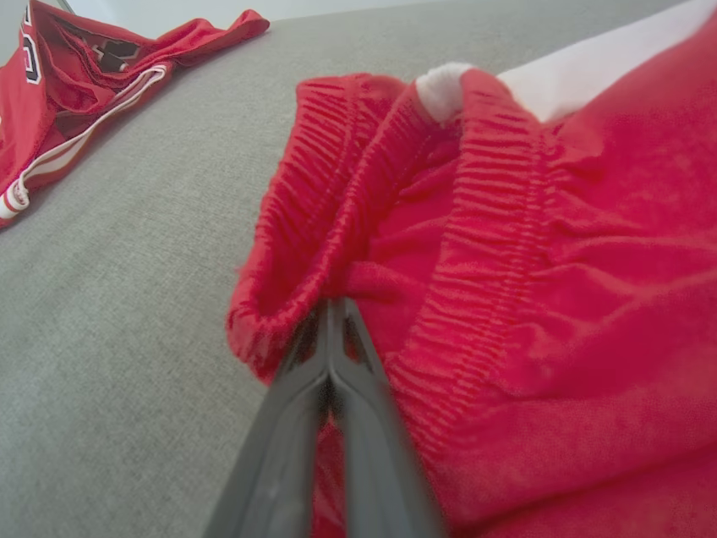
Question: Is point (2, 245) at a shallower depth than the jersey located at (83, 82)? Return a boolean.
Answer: True

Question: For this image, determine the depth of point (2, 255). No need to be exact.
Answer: 24 centimeters

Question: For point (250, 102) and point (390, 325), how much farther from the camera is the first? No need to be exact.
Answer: 14 centimeters

